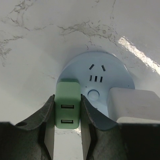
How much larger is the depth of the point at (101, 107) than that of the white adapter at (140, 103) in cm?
3.1 centimetres.

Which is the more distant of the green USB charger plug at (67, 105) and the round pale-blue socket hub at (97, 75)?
The round pale-blue socket hub.

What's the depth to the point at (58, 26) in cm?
16.7 centimetres.

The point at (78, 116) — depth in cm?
13.1 centimetres.

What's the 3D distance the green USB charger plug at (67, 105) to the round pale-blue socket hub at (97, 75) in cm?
5.3 centimetres.

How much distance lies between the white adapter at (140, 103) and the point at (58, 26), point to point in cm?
13.3 centimetres.

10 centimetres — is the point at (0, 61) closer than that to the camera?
No.

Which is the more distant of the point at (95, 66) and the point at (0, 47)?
The point at (0, 47).

